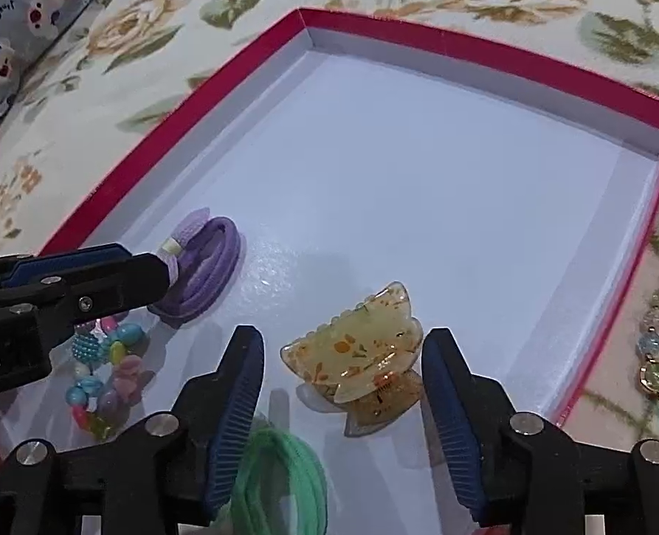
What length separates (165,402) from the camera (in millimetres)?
165

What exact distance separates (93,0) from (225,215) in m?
0.553

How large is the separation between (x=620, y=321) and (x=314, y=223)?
0.406 ft

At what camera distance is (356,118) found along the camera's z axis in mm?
209

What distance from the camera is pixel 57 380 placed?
18.1 centimetres

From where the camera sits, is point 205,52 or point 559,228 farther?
point 205,52

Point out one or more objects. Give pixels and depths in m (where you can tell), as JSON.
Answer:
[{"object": "colourful bead bracelet", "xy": [108, 379]}, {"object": "white floor", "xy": [477, 158], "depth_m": 0.177}, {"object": "green hair tie", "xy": [281, 497]}, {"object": "purple bow hair tie", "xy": [204, 265]}]

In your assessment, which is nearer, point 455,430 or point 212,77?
point 455,430

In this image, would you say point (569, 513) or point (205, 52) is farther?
point (205, 52)

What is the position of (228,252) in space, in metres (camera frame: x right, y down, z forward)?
(-0.042, -0.006, 0.184)

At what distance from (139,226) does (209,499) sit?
0.177 m

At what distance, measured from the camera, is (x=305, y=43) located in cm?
24.7

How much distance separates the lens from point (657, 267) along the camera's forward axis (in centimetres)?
13.3

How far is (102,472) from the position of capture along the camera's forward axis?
71 mm

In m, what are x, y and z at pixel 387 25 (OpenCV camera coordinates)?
(0.030, -0.122, 0.206)

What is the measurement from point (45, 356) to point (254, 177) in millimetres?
135

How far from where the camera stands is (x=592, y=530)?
0.099 meters

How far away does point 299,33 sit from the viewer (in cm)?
24.2
